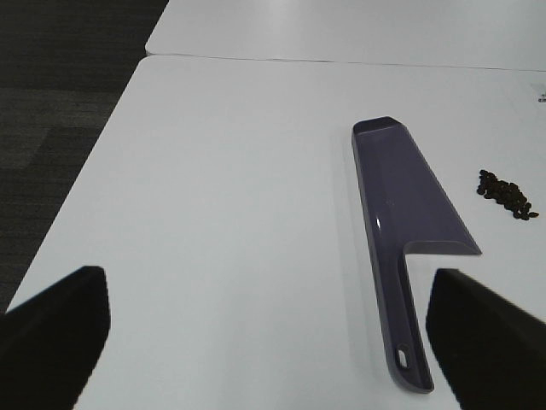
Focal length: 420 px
[request] How far is the spot at x=81, y=236 from me, looking through this camera?
[reply] Roughly 351 millimetres from the viewpoint.
[request] Looking at this photo, what's the depth of the spot at x=379, y=84?
[reply] It's 477 millimetres away.
[request] depth from camera for the spot at x=343, y=115
[reply] Approximately 441 millimetres.
[request] Range to the spot at x=117, y=18?
[reply] 1983 millimetres from the camera.
[request] The spot at x=544, y=43 or the spot at x=265, y=169, which one's closer?
[reply] Closer: the spot at x=265, y=169
[request] If I'm looking through this camera, how far away is the spot at x=54, y=160?
[reply] It's roughly 1399 millimetres from the lens.
[request] If I drew a straight line from the spot at x=117, y=18 to the spot at x=379, y=84, how long would it be?
[reply] Roughly 1850 millimetres in a straight line.
